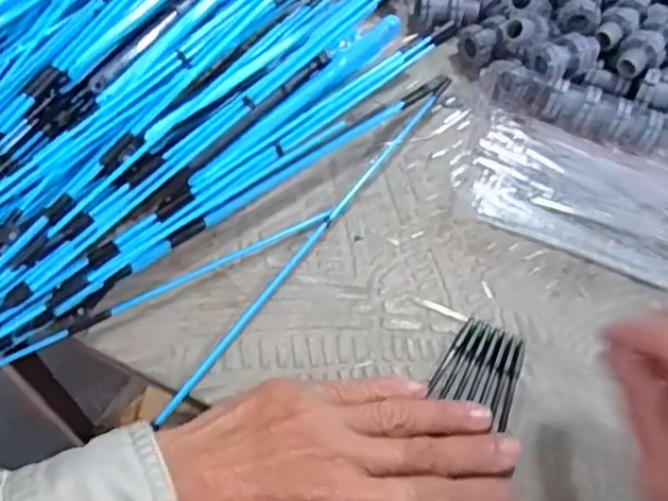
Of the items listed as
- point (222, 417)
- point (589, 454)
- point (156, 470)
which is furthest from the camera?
point (589, 454)

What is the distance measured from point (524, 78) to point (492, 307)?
141 millimetres

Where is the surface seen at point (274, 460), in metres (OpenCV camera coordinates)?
(-0.024, 0.083, 0.283)

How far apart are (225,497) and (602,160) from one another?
28.0cm

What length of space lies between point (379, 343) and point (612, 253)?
13.9cm

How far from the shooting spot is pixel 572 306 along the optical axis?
374 mm

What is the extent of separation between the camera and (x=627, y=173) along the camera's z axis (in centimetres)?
41.2

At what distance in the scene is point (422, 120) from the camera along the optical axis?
418 millimetres

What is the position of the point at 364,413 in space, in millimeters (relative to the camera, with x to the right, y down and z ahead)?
(13, 72, 317)

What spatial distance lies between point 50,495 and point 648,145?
1.154 ft

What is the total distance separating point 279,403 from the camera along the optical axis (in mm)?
305

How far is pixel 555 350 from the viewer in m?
0.36

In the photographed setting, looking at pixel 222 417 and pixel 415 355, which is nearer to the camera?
pixel 222 417

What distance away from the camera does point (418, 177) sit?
0.40 m

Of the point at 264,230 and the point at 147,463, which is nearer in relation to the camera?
the point at 147,463

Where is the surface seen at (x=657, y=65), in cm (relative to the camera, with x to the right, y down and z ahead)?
(18.1, -10.4, 41.1)

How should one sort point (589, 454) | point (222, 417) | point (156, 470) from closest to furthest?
1. point (156, 470)
2. point (222, 417)
3. point (589, 454)

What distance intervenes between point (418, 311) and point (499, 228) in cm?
6.8

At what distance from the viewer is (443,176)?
40.3 cm

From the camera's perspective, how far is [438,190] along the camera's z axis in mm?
398

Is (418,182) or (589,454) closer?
(589,454)

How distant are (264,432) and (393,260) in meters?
0.12

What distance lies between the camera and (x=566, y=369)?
0.36 meters
